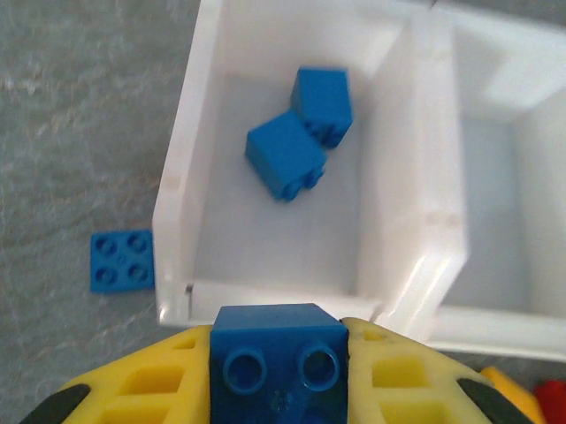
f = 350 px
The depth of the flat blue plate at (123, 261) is 0.185m.
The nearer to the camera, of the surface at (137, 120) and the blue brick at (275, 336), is the blue brick at (275, 336).
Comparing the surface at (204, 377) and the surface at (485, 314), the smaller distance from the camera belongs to the surface at (204, 377).
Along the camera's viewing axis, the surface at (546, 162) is 0.236m out.
